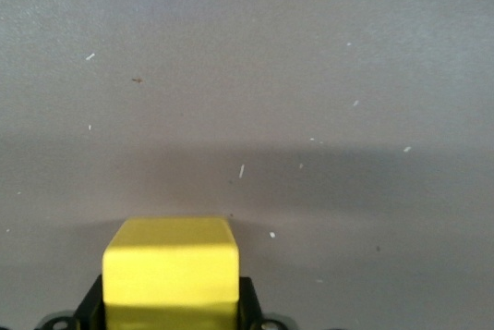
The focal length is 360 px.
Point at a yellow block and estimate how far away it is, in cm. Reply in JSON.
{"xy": [171, 290], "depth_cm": 13.2}
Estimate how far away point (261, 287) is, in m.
0.187
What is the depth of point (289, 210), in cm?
17.9
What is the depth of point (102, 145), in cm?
17.0
